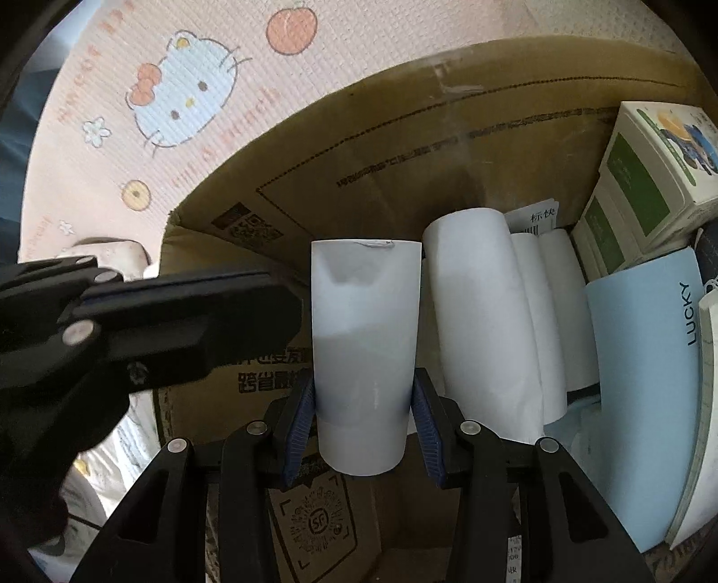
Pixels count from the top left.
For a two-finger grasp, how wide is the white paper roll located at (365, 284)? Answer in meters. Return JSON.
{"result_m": 0.038}
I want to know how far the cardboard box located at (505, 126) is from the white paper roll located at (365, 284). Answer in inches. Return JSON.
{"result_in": 3.2}
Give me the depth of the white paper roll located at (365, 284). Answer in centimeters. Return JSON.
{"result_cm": 9.0}
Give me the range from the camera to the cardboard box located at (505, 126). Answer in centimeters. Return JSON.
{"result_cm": 7.7}
